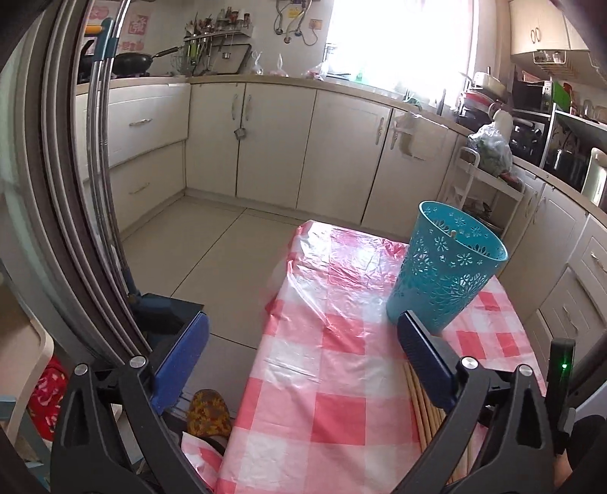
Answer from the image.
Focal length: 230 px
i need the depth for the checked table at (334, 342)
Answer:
Approx. 26.3 cm.
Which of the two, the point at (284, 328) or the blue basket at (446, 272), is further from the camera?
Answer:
The point at (284, 328).
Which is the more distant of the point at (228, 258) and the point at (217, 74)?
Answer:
The point at (217, 74).
